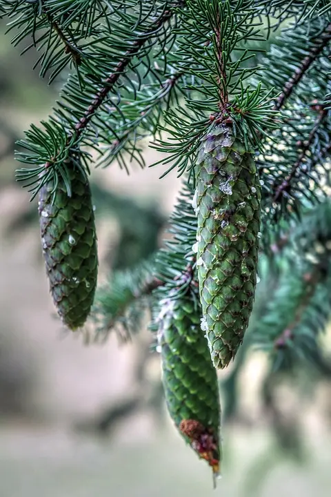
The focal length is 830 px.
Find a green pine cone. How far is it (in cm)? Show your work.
Location: (226, 239)
Opposite edges: (224, 366), (226, 125)
Size in pixels = sqrt((226 - 224)^2 + (366 - 125)^2) = 241 px
Physical size: about 10.8 cm
Depth = focal length * physical size / size in pixels = 830 * 10.8 / 241 = 37.2 cm
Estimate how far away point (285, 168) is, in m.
0.467
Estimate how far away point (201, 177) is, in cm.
37.6
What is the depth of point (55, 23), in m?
0.384
